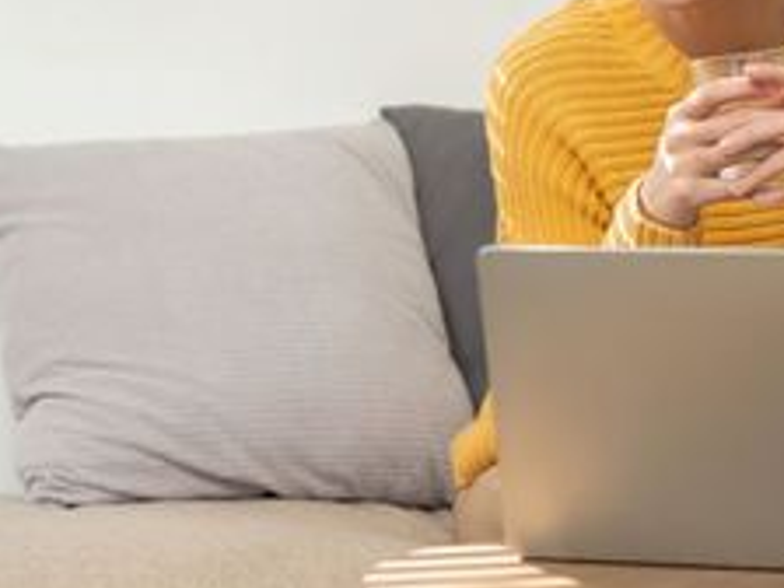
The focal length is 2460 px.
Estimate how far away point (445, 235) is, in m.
2.74
